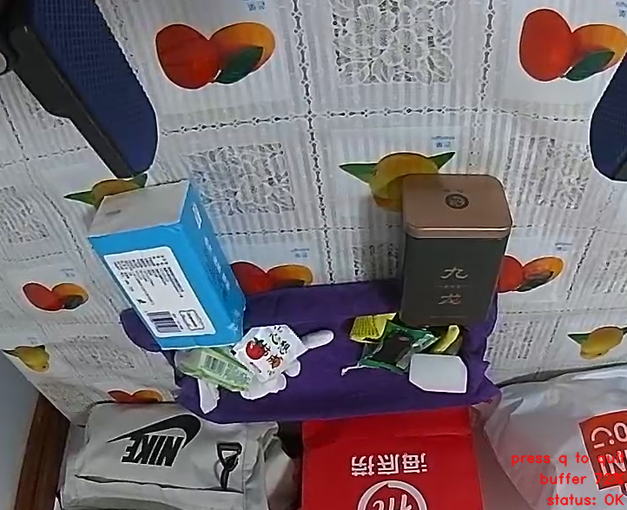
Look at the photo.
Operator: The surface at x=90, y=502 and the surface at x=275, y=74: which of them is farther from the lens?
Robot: surface at x=90, y=502
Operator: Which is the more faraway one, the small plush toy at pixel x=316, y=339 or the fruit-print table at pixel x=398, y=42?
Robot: small plush toy
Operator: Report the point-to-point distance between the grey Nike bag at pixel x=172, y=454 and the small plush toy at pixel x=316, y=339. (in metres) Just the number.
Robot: 0.281
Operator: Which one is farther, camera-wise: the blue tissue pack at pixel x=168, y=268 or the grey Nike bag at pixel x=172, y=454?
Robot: grey Nike bag
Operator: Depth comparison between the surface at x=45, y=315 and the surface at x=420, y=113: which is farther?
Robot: surface at x=45, y=315
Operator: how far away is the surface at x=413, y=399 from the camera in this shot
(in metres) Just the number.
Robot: 0.628
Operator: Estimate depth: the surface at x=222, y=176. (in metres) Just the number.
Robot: 0.432
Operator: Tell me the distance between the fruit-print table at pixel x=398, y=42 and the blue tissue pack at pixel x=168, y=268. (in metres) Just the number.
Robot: 0.248
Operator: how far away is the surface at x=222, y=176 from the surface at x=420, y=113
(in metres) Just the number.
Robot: 0.166
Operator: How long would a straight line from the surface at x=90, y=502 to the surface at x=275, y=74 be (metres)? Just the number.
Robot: 0.641
